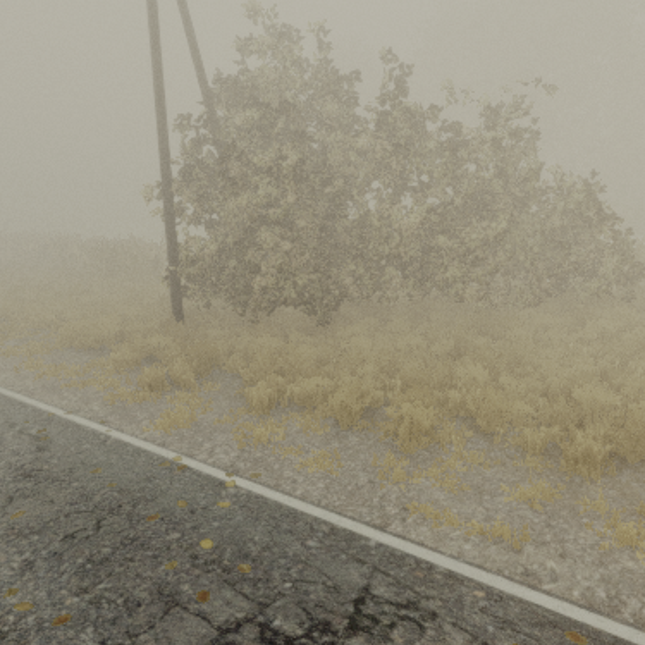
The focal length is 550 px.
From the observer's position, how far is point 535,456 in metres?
7.05

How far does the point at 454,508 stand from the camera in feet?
19.7

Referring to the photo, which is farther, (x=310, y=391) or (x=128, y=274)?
(x=128, y=274)

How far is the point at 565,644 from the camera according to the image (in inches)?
155

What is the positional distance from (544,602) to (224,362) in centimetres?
838

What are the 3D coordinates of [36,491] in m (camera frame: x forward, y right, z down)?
(6.27, -3.37, 1.99)

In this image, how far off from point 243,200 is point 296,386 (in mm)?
4760

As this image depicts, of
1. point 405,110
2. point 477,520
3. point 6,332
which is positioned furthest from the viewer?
point 6,332

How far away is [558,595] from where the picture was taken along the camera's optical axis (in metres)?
4.54

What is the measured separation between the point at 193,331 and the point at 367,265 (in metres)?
4.68

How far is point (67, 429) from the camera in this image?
26.8ft

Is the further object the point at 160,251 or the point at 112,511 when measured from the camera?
the point at 160,251

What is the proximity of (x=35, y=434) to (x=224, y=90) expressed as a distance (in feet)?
35.8

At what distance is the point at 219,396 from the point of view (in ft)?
31.8

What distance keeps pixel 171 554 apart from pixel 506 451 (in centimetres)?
445

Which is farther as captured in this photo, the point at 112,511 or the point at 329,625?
the point at 112,511

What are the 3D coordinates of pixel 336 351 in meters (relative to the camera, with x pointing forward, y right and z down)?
(11.25, 0.26, 0.62)

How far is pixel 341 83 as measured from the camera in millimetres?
14645

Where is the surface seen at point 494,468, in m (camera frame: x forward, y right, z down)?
(6.80, 2.12, 1.83)

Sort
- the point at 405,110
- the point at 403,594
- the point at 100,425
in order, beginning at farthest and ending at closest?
1. the point at 405,110
2. the point at 100,425
3. the point at 403,594

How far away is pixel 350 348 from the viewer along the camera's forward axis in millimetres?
12182
